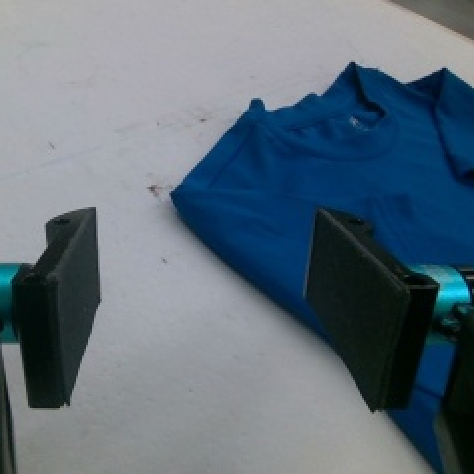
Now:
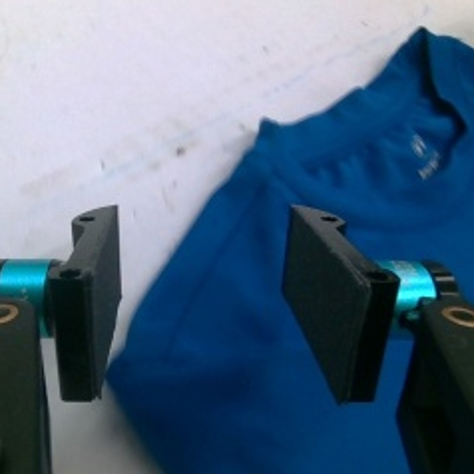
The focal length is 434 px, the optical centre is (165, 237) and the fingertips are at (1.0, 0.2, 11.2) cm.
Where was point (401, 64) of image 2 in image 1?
[341, 83]
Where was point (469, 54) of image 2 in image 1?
[387, 79]
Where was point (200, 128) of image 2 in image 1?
[214, 111]
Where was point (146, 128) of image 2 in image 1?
[182, 109]
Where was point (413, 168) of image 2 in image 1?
[351, 132]
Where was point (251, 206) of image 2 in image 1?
[247, 139]
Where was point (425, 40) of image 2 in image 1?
[355, 69]
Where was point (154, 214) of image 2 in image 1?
[190, 145]
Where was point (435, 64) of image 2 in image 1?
[363, 83]
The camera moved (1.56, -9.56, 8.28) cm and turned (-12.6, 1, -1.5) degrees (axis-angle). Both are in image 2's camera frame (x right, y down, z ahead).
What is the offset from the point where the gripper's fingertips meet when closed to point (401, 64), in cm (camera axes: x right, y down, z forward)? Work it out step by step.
Same point in image 1: (341, 83)
Lens distortion: small
With the camera's turn undone = (341, 83) rotated by (12.6, -1, 1.5) degrees = (357, -29)
Disparity in y = -29 − 64 = -93 px
Pixels from centre = -29 − 237 = -266 px
Depth = (focal length × move down − pixels from centre × move ahead) / disparity = (434 × (-9.56) − (-266) × 8.28) / (-93) = (-4149.04 − (-2202.48)) / (-93) = -1946.56 / (-93) = 20.9 cm
Right of the camera = (x − centre x) × depth / focal length = (401 − 165) × 20.9 / 434 = 11.4 cm
Down from the camera = (y − centre y) × depth / focal length = (64 − 237) × 20.9 / 434 = -8.3 cm
From the fingertips = (right, down, depth) − fingertips = (11.4, -8.3, 20.9) − (1.0, 0.2, 11.2) = (10.4, -8.5, 9.7) cm
Between the fingers? no
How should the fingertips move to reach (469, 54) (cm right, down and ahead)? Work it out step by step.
Same point in image 1: (387, 79)
Lens distortion: small
With the camera's turn undone = (387, 79) rotated by (12.6, -1, 1.5) degrees = (408, -32)
Disparity in y = -32 − 54 = -86 px
Pixels from centre = -32 − 237 = -269 px
Depth = (focal length × move down − pixels from centre × move ahead) / disparity = (434 × (-9.56) − (-269) × 8.28) / (-86) = (-4149.04 − (-2227.32)) / (-86) = -1921.72 / (-86) = 22.3 cm
Right of the camera ≈ 15.8 cm
Down from the camera ≈ -9.5 cm
From the fingertips = (right, down, depth) − fingertips = (15.8, -9.5, 22.3) − (1.0, 0.2, 11.2) = (14.8, -9.7, 11.1) cm
Between the fingers? no
